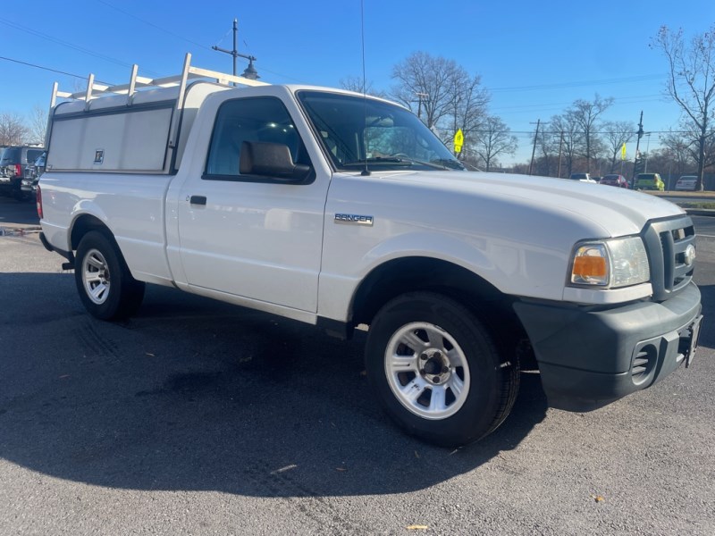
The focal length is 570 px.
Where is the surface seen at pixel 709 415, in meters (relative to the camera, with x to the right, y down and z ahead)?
(2.33, 0.98, 3.74)

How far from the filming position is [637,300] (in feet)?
9.32

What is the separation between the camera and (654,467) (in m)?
3.10

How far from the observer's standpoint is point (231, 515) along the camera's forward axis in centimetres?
263

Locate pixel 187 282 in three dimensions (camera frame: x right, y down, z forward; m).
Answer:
(-1.40, 0.12, 4.65)

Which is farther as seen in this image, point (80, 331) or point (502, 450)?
point (80, 331)

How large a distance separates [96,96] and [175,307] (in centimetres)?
247

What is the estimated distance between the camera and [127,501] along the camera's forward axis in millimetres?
2717

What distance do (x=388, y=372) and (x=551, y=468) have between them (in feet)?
3.42

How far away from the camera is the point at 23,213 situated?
58.8ft

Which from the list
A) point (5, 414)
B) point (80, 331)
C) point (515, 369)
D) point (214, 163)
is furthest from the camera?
point (80, 331)

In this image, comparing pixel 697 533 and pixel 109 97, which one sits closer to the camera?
pixel 697 533

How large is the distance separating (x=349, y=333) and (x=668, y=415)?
218 cm

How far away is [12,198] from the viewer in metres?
22.4

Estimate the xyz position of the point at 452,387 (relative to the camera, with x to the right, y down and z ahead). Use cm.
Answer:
(54, 68, 323)

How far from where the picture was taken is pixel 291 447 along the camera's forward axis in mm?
3254

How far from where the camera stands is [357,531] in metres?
2.53

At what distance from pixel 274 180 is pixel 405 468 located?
6.64 feet

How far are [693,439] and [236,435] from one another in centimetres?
275

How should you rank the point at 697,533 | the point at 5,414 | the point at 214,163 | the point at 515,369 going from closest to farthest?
the point at 697,533 → the point at 515,369 → the point at 5,414 → the point at 214,163

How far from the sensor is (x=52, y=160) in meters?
6.30

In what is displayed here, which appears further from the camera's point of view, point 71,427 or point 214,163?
point 214,163

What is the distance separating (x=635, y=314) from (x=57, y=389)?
3.76 meters
